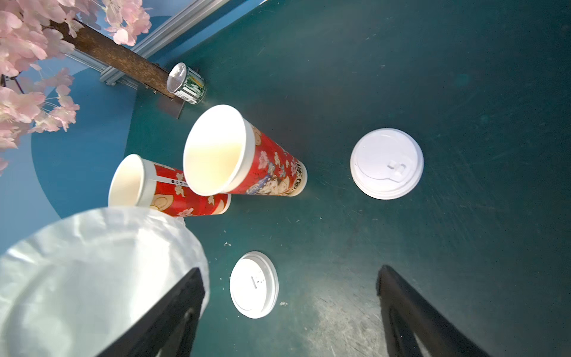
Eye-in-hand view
> Would a hand coming straight in from the right edge of the frame pass the white lid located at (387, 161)'s horizontal position before reaching the cup's?
yes
> Is it wrong to say the cup isn't to the left of the white lid?
yes
